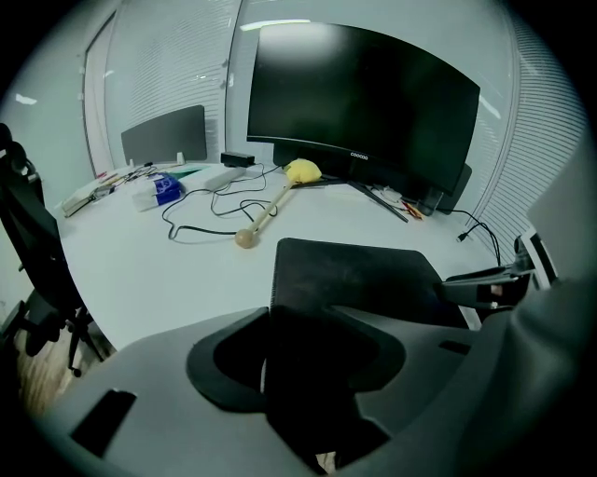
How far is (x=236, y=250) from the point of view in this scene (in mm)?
165

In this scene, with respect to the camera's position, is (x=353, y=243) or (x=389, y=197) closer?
(x=353, y=243)

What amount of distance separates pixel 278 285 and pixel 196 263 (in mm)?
100

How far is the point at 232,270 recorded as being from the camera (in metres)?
0.142

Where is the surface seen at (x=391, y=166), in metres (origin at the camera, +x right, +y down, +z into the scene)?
(0.240, -0.187, 0.291)

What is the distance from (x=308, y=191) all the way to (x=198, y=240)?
0.902 ft

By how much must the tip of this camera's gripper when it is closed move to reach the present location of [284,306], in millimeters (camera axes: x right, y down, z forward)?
(-19, 5, 4)

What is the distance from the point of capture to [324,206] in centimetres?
29.3

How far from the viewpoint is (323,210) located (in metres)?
0.278

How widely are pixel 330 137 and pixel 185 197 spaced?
0.364 metres

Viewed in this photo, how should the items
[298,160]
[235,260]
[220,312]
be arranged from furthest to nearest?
[298,160] → [235,260] → [220,312]

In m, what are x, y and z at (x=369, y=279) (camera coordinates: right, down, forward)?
(0.085, 0.046, 0.149)

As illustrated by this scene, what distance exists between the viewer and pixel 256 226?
181 millimetres

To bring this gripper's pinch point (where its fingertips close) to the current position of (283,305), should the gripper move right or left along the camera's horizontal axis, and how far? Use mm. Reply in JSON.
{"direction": "left", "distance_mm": 20}

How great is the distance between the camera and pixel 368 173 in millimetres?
438

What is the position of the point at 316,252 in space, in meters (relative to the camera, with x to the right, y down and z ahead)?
(0.025, 0.016, 0.174)

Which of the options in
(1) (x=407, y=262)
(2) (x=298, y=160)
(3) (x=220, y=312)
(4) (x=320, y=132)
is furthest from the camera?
(2) (x=298, y=160)

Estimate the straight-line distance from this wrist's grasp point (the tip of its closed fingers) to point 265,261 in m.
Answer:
0.072

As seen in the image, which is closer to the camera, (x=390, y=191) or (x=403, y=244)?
(x=403, y=244)

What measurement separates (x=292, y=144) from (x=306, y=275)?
0.336m

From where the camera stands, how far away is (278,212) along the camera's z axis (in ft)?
0.807

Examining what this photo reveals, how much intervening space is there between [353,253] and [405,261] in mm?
93

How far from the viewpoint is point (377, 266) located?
0.167 metres

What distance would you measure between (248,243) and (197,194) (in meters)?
0.225

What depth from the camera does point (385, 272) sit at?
0.528ft
